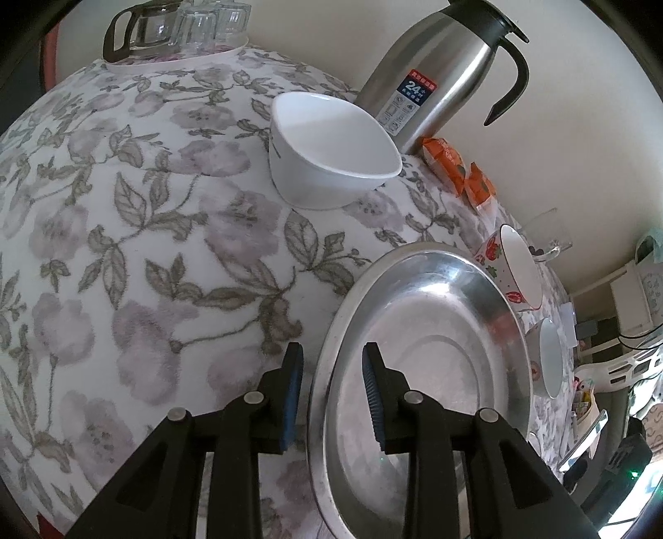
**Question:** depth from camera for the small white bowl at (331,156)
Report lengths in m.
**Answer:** Approx. 0.241 metres.

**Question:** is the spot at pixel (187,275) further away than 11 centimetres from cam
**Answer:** Yes.

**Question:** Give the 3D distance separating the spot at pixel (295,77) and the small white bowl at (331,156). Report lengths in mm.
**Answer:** Approx. 207 millimetres.

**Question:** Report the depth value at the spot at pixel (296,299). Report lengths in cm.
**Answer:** Approx. 17.6 centimetres.

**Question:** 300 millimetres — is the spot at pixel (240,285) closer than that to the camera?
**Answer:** Yes.

